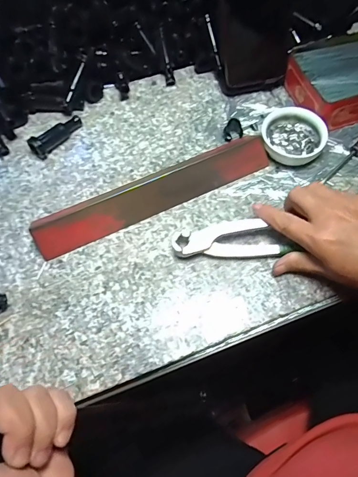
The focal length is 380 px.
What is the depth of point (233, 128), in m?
0.43
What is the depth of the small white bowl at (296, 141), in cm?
42.9
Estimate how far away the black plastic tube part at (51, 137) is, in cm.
43.1
